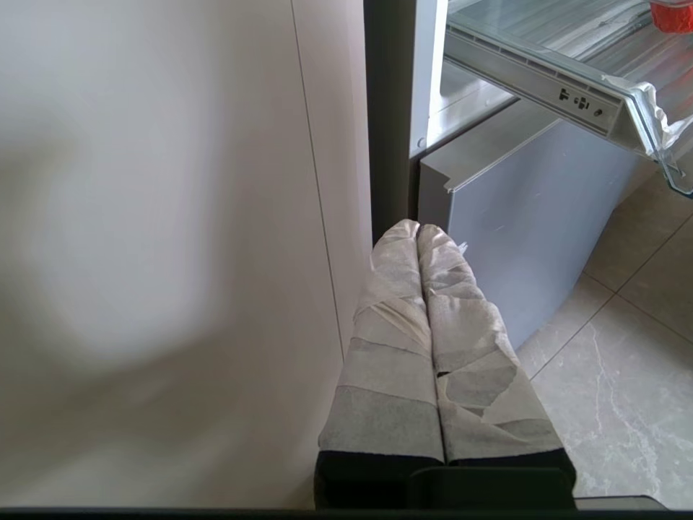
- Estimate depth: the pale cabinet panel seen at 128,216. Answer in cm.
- 34.0 centimetres
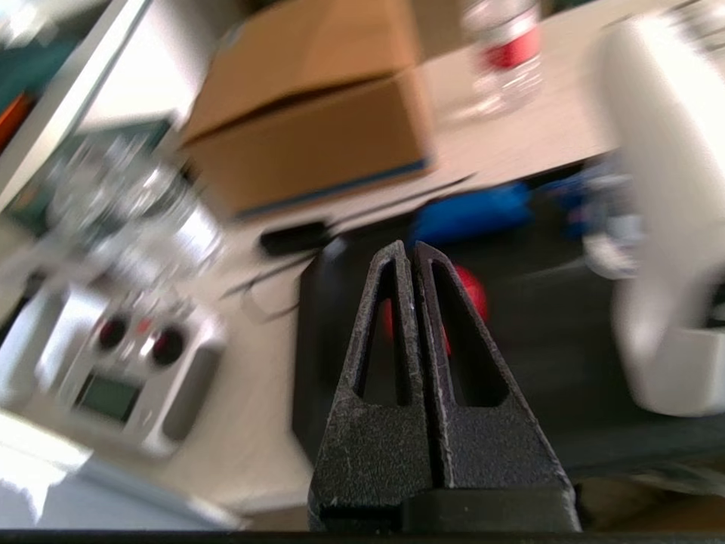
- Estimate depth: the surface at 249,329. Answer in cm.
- 56.3 centimetres
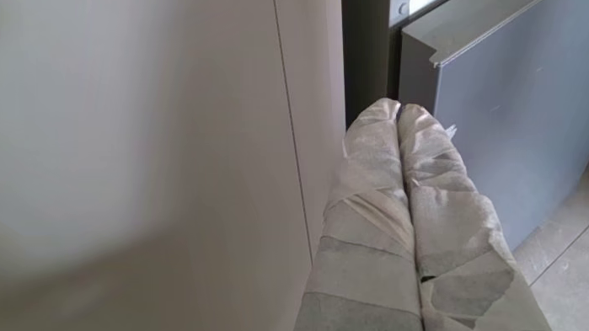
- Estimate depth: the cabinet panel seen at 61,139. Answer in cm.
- 36.4 centimetres
